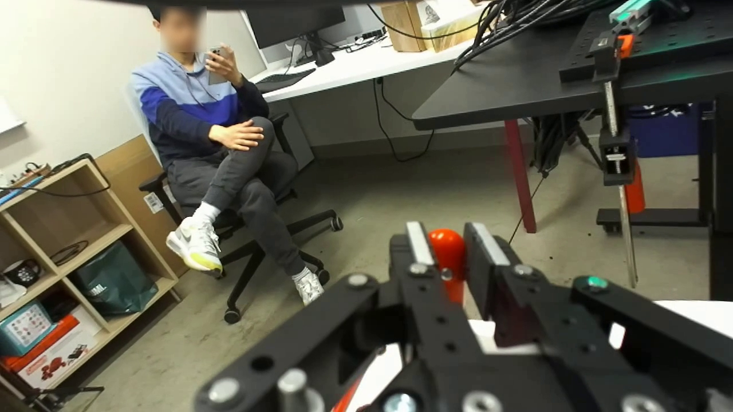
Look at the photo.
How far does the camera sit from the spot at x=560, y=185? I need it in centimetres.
188.6
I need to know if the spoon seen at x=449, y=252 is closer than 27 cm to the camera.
yes
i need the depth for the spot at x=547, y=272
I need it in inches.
58.0
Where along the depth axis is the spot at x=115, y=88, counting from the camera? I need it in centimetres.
213.9
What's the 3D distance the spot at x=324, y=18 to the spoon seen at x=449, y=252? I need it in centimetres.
243.8
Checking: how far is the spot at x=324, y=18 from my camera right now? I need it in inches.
92.0
